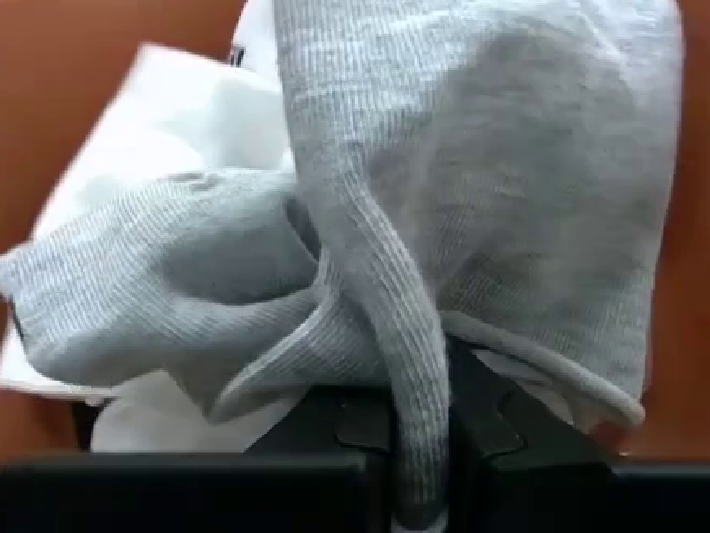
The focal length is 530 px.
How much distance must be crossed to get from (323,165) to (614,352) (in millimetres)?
76

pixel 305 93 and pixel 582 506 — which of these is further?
pixel 305 93

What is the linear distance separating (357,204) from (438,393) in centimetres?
3.0

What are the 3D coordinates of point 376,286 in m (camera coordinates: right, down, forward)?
(0.003, 0.003, 0.078)

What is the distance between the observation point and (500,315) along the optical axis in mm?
107

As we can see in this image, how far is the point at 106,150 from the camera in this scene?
117 millimetres

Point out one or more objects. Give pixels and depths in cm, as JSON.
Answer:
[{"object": "white cloth", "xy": [176, 127], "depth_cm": 11.5}]

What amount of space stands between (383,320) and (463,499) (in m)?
0.026

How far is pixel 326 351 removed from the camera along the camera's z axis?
79mm

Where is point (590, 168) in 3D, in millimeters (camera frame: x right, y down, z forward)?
(47, -19, 104)

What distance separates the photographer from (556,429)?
0.064 meters

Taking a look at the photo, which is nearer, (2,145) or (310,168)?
(310,168)

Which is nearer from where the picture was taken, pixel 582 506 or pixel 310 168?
pixel 582 506

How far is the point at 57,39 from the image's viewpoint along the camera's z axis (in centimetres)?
11.7

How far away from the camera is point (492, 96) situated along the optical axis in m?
0.093

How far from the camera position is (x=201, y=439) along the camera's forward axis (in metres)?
0.115

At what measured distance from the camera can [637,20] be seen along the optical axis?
10.7 centimetres

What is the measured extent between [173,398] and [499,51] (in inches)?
3.81
